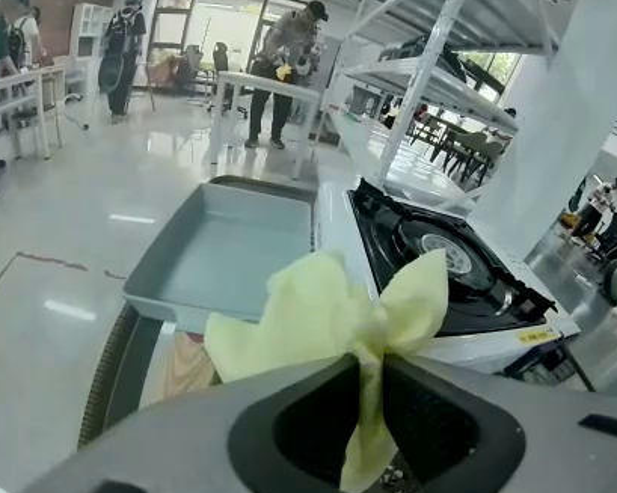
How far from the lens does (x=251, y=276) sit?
25.6 centimetres

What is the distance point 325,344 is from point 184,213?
246 mm

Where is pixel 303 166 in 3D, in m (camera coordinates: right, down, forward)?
(-0.065, -0.814, 2.276)

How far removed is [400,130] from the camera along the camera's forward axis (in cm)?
62.3

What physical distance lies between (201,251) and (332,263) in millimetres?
196

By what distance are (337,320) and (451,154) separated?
3.897 m

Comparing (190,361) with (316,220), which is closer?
(190,361)

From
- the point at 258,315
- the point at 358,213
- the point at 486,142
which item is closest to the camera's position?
the point at 258,315

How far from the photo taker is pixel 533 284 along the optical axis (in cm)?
21.5

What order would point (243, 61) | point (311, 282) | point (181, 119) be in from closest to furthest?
point (311, 282), point (181, 119), point (243, 61)

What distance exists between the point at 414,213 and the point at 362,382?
9.59 inches

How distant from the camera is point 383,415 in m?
0.091

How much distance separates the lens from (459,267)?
21.5 cm

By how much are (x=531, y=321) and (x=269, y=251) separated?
12.48 inches

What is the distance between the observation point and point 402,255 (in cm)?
21.0

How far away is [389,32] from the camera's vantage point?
1.276 m

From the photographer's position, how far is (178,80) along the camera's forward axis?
3.450 m

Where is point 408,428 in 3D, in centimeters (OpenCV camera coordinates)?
(3.6, 7.5, 7.1)

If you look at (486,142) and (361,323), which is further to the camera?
(486,142)

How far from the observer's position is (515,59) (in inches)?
122.82

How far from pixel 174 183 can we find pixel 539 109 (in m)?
2.149

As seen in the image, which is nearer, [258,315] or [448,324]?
[448,324]

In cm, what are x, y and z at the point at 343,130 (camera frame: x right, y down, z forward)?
(19.8, -74.9, 135.4)
